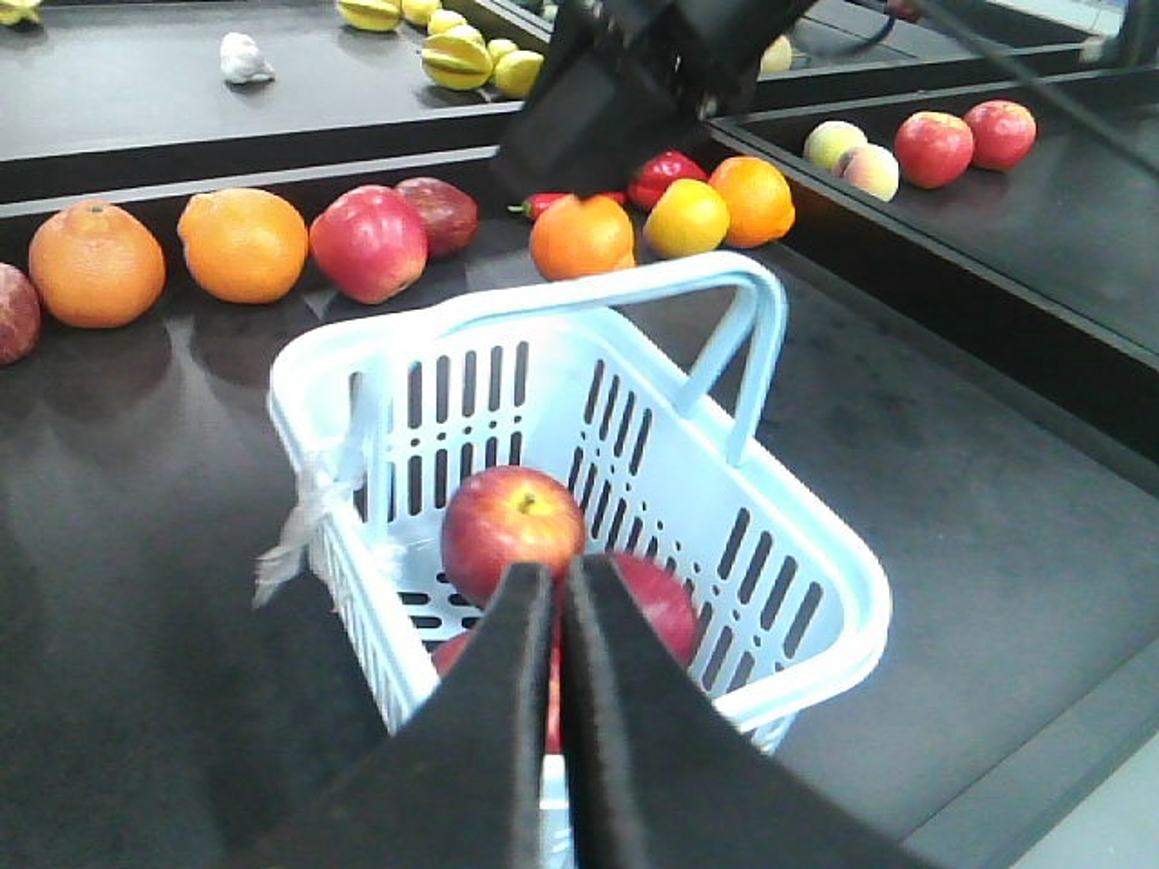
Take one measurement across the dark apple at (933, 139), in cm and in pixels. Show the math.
Physical size ≈ 9.5 cm
Endpoints: (933, 111), (933, 187)
Size in the image = 187 − 111 = 76 px
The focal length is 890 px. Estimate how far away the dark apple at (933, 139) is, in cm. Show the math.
Depth = focal length × physical size / size in the image = 890 × 9.5 / 76 = 111.2 cm
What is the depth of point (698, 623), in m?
0.450
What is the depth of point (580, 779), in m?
0.091
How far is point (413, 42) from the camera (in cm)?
136.1
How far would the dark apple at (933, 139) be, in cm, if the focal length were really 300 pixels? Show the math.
Depth = focal length × physical size / size in the image = 300 × 9.5 / 76 = 37.5 cm
